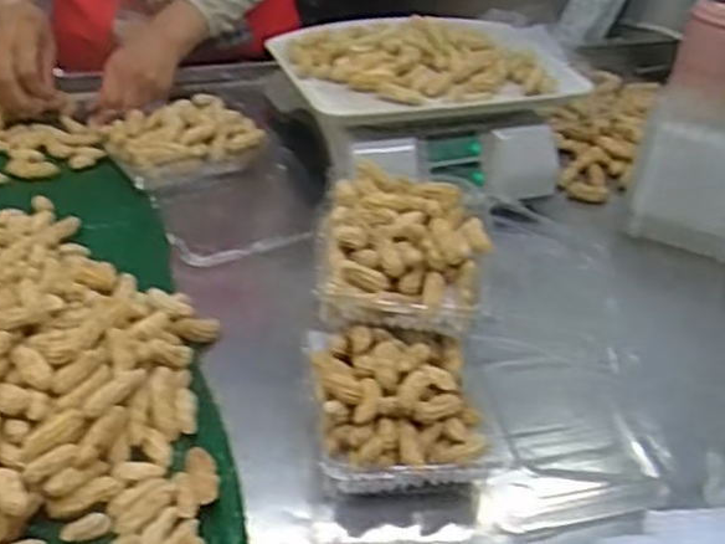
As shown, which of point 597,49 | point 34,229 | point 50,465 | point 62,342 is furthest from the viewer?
point 597,49

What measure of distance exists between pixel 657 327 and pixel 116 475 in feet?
1.900

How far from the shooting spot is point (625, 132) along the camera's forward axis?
41.32 inches

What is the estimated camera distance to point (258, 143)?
0.933 meters

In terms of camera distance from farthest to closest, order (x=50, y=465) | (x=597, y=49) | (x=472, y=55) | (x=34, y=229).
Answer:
1. (x=597, y=49)
2. (x=472, y=55)
3. (x=34, y=229)
4. (x=50, y=465)

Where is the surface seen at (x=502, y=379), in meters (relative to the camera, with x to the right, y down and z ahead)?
(0.118, 0.091, 0.730)

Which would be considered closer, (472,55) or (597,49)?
(472,55)

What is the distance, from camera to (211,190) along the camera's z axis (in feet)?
3.020

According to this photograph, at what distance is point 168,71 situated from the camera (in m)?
0.982

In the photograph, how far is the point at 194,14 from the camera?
1017 mm

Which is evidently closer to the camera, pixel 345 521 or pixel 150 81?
pixel 345 521

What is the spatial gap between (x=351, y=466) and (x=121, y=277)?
0.962ft

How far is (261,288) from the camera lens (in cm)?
79.1

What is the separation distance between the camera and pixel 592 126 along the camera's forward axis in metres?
1.056

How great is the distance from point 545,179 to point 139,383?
0.519 metres

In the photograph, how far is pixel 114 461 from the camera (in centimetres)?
57.5

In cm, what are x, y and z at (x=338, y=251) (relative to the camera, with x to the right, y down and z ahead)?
(-1.9, -1.6, 65.9)

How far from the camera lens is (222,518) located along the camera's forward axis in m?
0.533

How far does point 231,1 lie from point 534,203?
438 millimetres

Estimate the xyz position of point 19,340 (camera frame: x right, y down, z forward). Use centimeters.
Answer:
(-23.7, 4.8, 58.5)

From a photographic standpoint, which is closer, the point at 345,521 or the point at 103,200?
the point at 345,521

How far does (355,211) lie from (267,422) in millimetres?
179

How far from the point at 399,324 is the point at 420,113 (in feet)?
0.939
